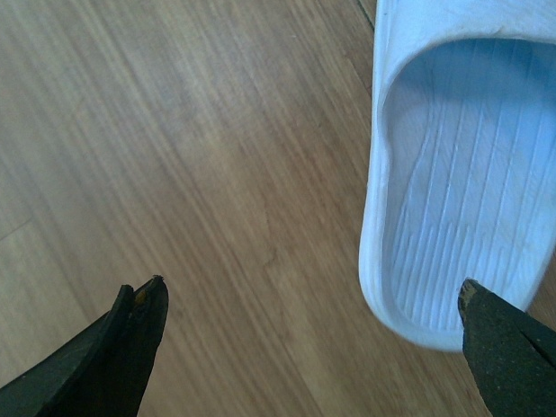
As for the spot at column 138, row 96 and the spot at column 486, row 392, the farther away is the spot at column 138, row 96.
The image puts the spot at column 220, row 303 at a depth of 7.8 inches.
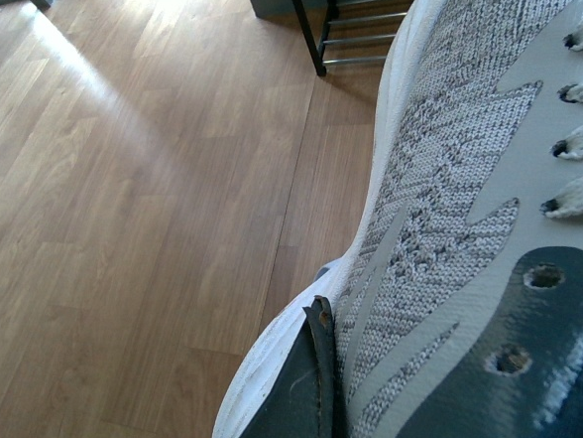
As for the spot at column 23, row 65 and the spot at column 7, row 210, the farther away is the spot at column 23, row 65.
The image puts the spot at column 123, row 286 at a depth of 33.9 inches.
